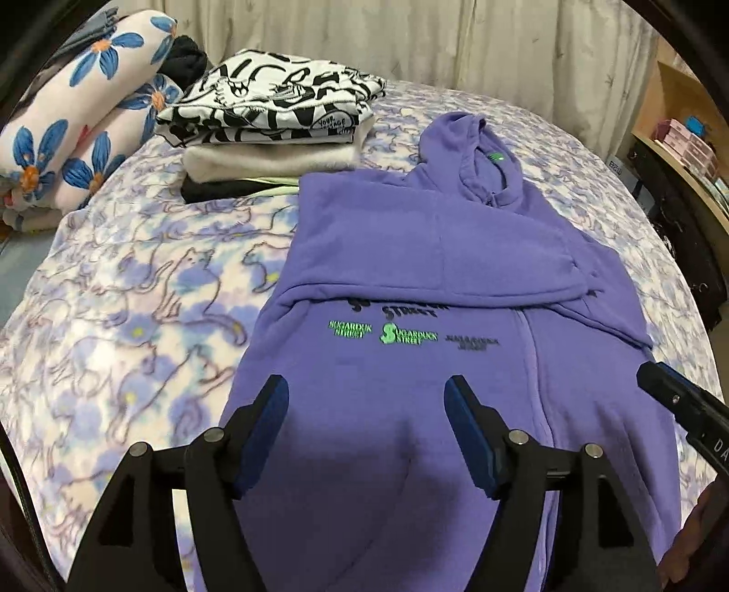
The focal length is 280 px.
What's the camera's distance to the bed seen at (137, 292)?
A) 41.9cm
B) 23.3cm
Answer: B
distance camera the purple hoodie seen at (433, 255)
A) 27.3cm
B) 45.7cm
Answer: A
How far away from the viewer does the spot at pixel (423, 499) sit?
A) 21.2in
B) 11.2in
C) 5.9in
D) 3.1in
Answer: C
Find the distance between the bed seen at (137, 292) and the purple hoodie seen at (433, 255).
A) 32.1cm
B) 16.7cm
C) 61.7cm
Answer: A
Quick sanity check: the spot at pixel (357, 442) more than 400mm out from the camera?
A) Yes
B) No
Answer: B
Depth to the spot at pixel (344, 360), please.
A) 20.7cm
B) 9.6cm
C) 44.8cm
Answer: A
